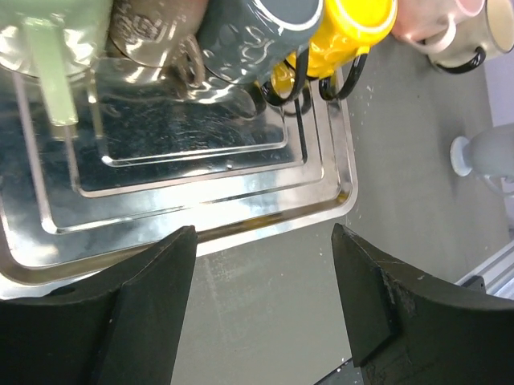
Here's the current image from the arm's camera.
Would tapping the cream mug at pixel <484, 38> from the right move it closer to the middle of the image? Yes.
Which direction would be a mistaken instruction for sliding from the grey mug at pixel <152, 31> over to the cream mug at pixel <484, 38> in this image, right or left? Left.
Measuring sideways from the metal tray at pixel <79, 212>, which edge of the frame, right or left, could a ruler reach only in the longest distance? Right.
Suppose the image is cut down the middle and the two halves trade places. Would the part of the metal tray at pixel <79, 212> then sit in the right-hand half? Yes.
A robot ignoring depth compares the image sizes of the cream mug at pixel <484, 38> and the grey mug at pixel <152, 31>. Would it overestimate or underestimate the true size of the grey mug at pixel <152, 31> relative to the cream mug at pixel <484, 38>? Overestimate.
